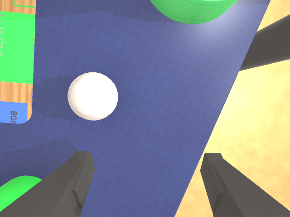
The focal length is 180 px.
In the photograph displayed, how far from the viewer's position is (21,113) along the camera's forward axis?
194mm

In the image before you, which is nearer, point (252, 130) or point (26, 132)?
point (26, 132)

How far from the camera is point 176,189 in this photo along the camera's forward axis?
8.24 inches

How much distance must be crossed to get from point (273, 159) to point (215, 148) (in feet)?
0.99

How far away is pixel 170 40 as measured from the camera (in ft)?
0.64

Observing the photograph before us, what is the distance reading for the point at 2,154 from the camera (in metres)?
0.20

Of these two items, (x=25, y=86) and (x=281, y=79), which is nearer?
(x=25, y=86)

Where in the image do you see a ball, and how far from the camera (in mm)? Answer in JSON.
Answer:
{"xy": [92, 96], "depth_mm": 150}

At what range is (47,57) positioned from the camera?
0.19 meters

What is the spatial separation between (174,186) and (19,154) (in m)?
0.18

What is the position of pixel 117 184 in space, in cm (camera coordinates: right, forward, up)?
(-3.3, 20.5, -9.0)

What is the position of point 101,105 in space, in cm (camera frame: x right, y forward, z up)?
(-3.9, 15.5, 0.3)

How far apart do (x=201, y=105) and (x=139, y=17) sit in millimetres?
121

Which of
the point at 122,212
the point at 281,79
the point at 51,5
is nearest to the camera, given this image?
the point at 51,5

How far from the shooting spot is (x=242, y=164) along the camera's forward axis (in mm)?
846

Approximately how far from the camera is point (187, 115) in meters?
0.20

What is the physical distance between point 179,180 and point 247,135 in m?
0.77

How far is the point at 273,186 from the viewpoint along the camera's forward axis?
0.86m
